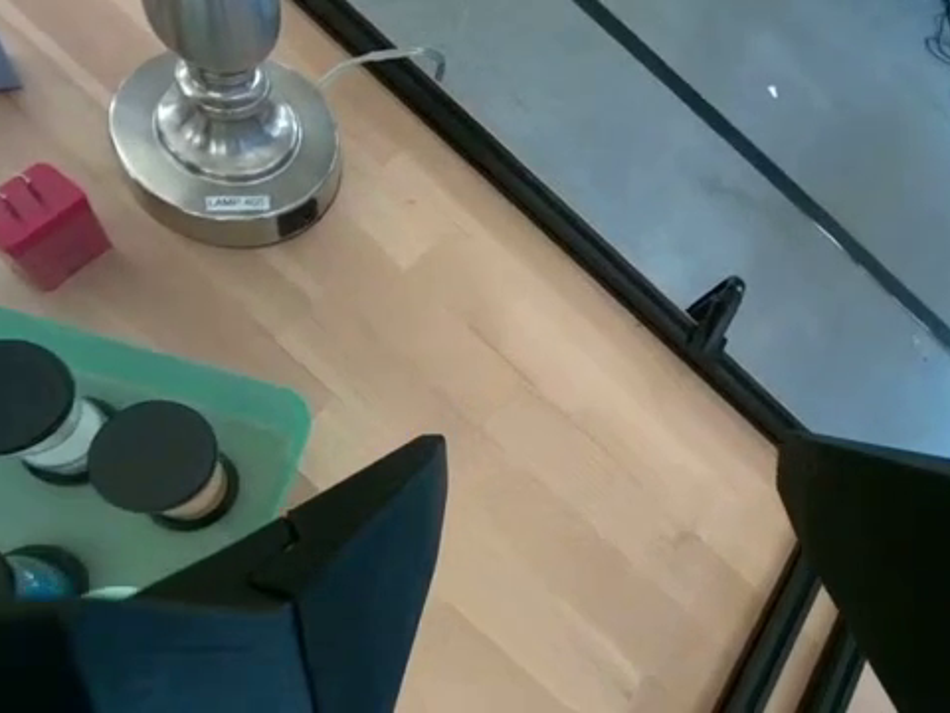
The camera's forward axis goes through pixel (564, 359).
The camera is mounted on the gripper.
> With x right, y down, z forward as the camera axes, give the position of the black-capped vial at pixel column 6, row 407 relative to the gripper's fingertips in millimeters.
-228, 2, 141
